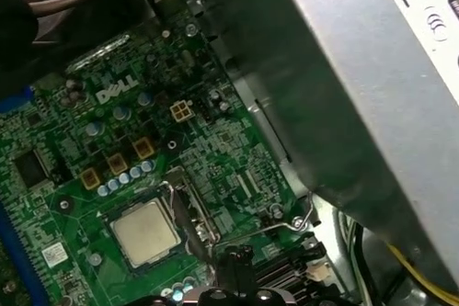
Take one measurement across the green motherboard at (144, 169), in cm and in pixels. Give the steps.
Real size ≈ 15.9 cm
Opposite edges: (21, 241), (247, 109)
Size in pixels = √((247 − 21)² + (241 − 109)²) = 262 px
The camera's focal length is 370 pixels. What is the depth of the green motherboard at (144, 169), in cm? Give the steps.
Depth = focal length × real size / size in pixels = 370 × 15.9 / 262 = 22.5 cm
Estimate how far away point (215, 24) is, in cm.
22.4
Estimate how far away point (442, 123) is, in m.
0.076
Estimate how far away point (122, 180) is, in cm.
21.2
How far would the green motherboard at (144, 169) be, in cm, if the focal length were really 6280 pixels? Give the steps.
Depth = focal length × real size / size in pixels = 6280 × 15.9 / 262 = 381.1 cm
